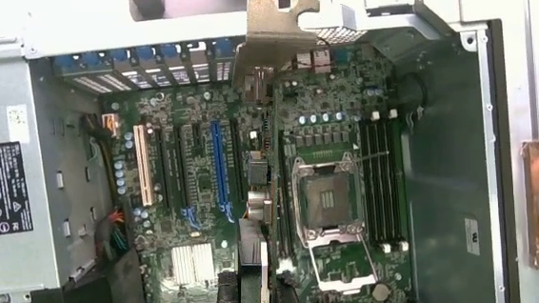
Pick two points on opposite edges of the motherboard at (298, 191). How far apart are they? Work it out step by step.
Actual span: about 31.0 cm
Endpoints: (126, 221), (401, 174)
Apparent span = sqrt((401 - 126)^2 + (221 - 174)^2) = 279 px
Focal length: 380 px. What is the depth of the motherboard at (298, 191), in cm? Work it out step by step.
Depth = focal length * actual span / apparent span = 380 * 31.0 / 279 = 42.2 cm
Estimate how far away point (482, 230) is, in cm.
29.4
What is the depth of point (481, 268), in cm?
30.2
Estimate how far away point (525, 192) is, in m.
0.460
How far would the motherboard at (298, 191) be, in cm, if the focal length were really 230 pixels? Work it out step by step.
Depth = focal length * actual span / apparent span = 230 * 31.0 / 279 = 25.6 cm
